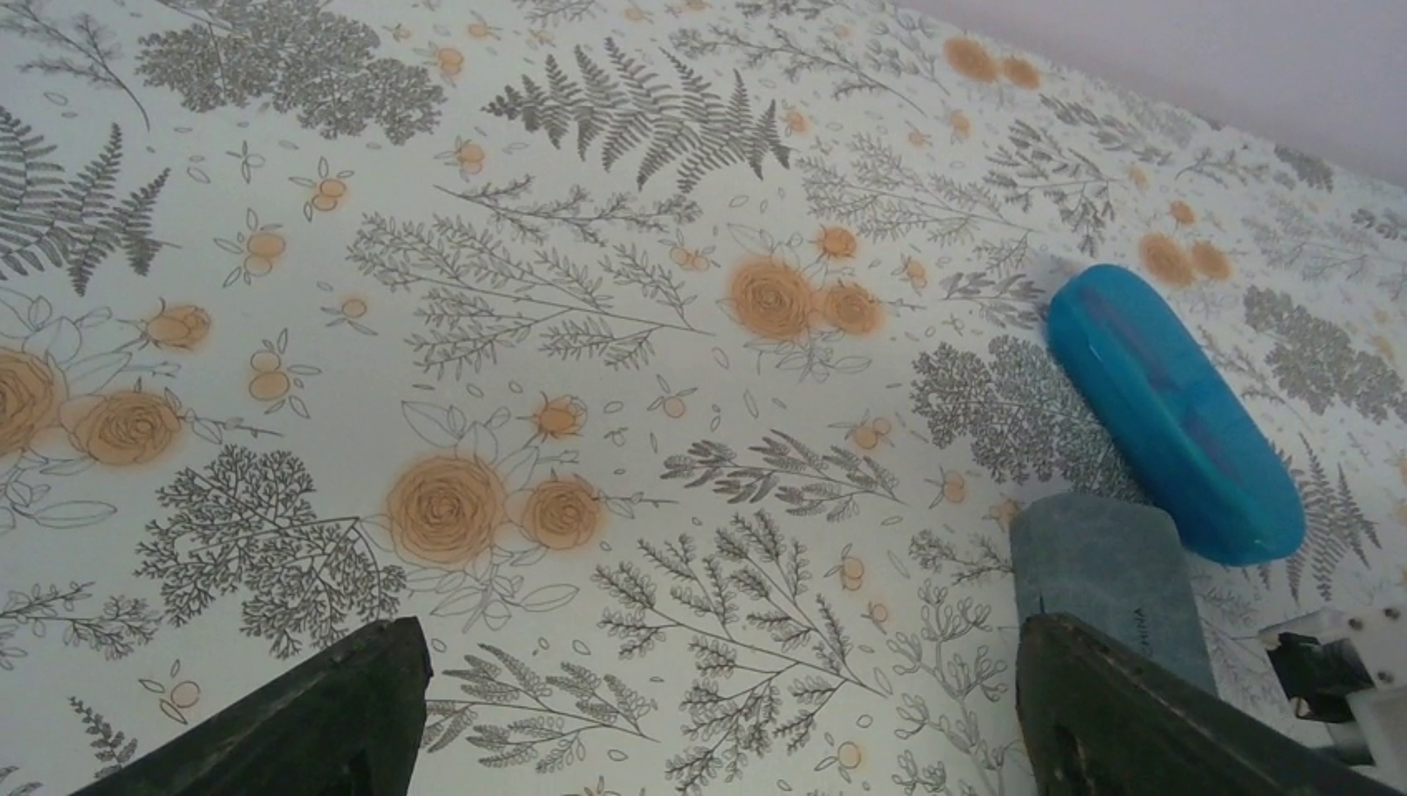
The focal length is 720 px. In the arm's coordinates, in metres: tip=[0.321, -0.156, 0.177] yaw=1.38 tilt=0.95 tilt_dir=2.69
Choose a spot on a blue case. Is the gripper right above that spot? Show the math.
Blue case: at (1208, 468)
Where the gripper would land: (555, 716)
Error right in the image ≈ 0.283 m
Error up in the image ≈ 0.104 m
Image right, in the arm's axes = (cos(yaw), sin(yaw)) = (cos(1.38), sin(1.38)) = (0.190, 0.982)
Image up, in the arm's axes = (-sin(yaw), cos(yaw)) = (-0.982, 0.190)
Move = error right × image right + error up × image up = 0.283 × (0.190, 0.982) + 0.104 × (-0.982, 0.190) = (-0.048, 0.298) m
Goal = tip + move = (0.321, -0.156) + (-0.048, 0.298) = (0.273, 0.142) m
Distance to move = √((-0.048)² + 0.298²) = 0.302 m
Lined up (within 0.02 m)? 0.302 ≥ 0.02, so no
